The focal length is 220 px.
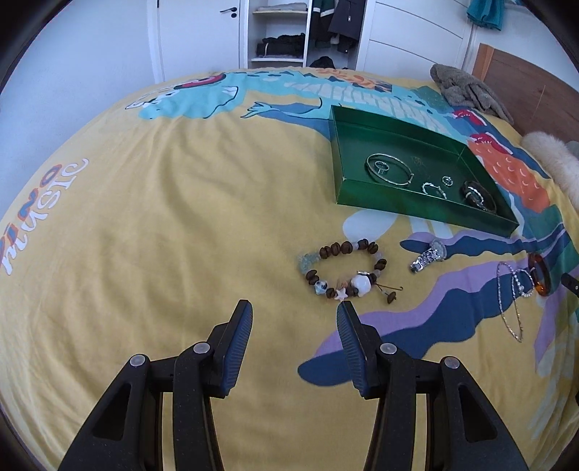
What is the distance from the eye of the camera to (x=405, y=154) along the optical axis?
12.16 inches

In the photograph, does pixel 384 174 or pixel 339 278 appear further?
pixel 384 174

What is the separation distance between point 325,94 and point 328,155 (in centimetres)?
29.9

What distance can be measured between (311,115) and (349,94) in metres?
0.22

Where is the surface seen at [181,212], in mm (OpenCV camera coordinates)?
(-116, -35, 206)

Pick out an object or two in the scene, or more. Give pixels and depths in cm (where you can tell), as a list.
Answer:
- beaded bracelet (344,270)
- watch (428,254): 19.4 cm
- bed (144,217): 19.9 cm

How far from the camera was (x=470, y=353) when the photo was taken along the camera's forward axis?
0.14 meters

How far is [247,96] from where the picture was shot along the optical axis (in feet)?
1.38

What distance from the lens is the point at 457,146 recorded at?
1.102 ft

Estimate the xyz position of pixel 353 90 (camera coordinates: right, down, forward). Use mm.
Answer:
(169, -445, 505)

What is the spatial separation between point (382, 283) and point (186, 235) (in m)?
0.18

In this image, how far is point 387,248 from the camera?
19.8 centimetres

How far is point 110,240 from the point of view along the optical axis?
7.07 inches

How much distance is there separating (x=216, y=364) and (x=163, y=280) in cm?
12.6

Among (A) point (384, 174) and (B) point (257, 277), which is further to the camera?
(A) point (384, 174)

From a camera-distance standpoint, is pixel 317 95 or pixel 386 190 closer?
pixel 386 190

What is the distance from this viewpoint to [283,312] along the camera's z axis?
16.2 cm

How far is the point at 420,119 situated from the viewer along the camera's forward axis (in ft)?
1.39
